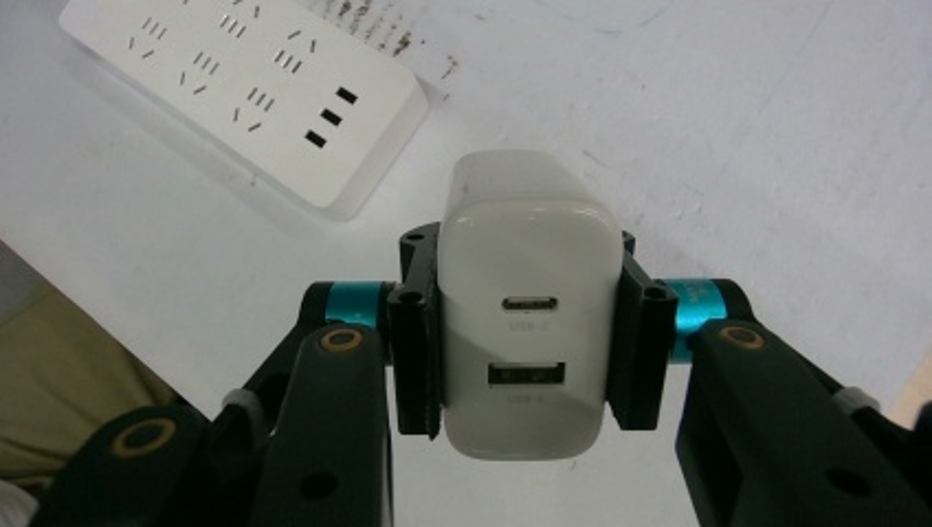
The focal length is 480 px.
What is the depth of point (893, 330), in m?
0.227
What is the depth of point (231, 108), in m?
0.257
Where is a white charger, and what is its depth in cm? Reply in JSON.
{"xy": [533, 242], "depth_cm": 8.3}
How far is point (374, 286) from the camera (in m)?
0.092
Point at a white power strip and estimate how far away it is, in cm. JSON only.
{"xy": [302, 99], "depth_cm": 25.2}
